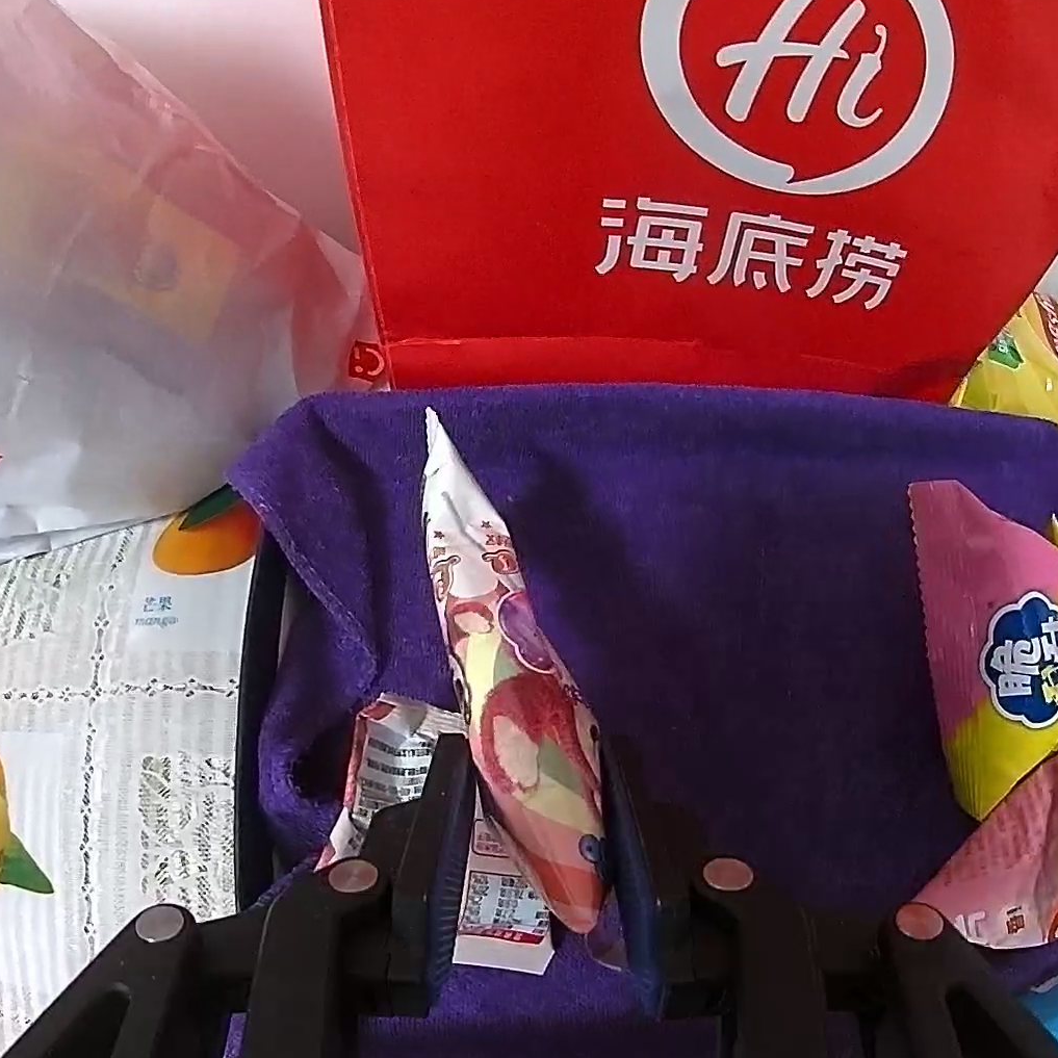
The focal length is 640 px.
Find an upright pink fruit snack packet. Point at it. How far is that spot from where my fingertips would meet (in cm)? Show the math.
Where the fingertips would meet: pixel (530, 758), depth ≈ 13.1 cm
Upright pink fruit snack packet: pixel (502, 661), depth ≈ 11.0 cm
Forward = object depth − fingertip depth = 11.0 − 13.1 = -2.1 cm
Right of the fingertips ≈ -0.5 cm
Down from the fingertips ≈ -2.3 cm
Total distance = √(forward² + right² + down²) = √((-2.1)² + (-0.5)² + (-2.3)²) = 3.2 cm
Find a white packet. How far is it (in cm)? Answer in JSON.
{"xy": [386, 774], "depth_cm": 14.9}
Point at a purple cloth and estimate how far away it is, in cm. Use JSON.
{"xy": [752, 597], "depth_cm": 20.2}
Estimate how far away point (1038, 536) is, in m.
0.147
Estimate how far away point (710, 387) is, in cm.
20.1
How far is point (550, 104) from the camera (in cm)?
11.8
